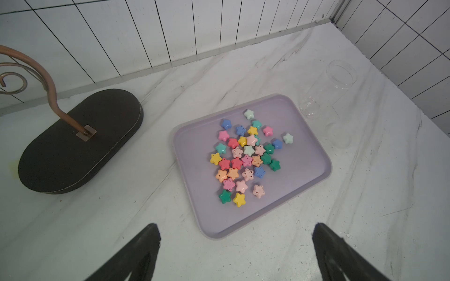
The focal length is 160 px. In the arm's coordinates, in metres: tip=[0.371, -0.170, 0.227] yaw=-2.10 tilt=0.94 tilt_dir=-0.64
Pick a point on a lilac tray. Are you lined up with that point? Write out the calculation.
Lilac tray: at (305, 163)
Where the gripper would land if lowered vertically: (215, 226)
Gap right in the image ≈ 0.191 m
Gap up in the image ≈ 0.117 m
Image right, in the arm's axes = (cos(yaw), sin(yaw)) = (cos(-2.10), sin(-2.10)) = (-0.505, -0.863)
Image up, in the arm's axes = (-sin(yaw), cos(yaw)) = (0.863, -0.505)
Move = gap right × image right + gap up × image up = 0.191 × (-0.505, -0.863) + 0.117 × (0.863, -0.505) = (0.005, -0.224) m
New position = tip + move = (0.371, -0.170) + (0.005, -0.224) = (0.376, -0.394) m
Length of the move = √(0.005² + (-0.224)²) = 0.224 m
Lined up (within 0.02 m)? 0.224 ≥ 0.02, so no
